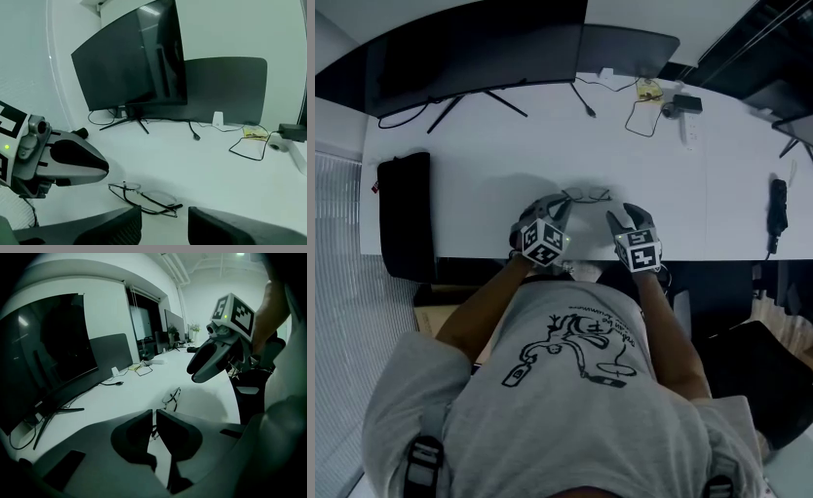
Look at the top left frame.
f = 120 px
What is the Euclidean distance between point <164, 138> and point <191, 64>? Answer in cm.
I get 30.0cm.
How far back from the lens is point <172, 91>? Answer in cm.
Maybe 42.4cm.
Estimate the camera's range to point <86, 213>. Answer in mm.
Looks like 175mm.
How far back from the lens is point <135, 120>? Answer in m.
I'd estimate 0.685m.
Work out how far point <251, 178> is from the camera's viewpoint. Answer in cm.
Somewhere near 17.5cm.
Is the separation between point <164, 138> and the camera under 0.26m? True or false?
False
